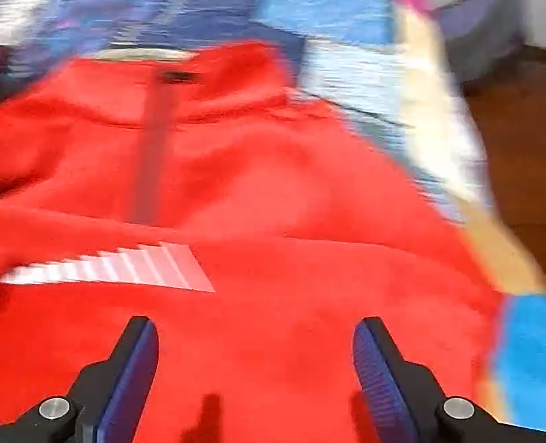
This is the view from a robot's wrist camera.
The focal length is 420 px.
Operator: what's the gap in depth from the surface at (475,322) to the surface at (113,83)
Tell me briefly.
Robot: 10.6 cm behind.
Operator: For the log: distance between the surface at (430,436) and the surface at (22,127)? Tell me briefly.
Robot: Roughly 35.4 cm.
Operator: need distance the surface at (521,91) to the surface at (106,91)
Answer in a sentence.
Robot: They're about 148.2 cm apart.
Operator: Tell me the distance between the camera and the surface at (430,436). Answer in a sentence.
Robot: I'd say 6.9 cm.
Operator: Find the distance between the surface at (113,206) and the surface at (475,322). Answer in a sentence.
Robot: I get 23.9 cm.
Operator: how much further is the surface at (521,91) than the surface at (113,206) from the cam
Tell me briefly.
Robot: By about 101.5 cm.
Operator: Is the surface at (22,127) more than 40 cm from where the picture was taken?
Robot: no
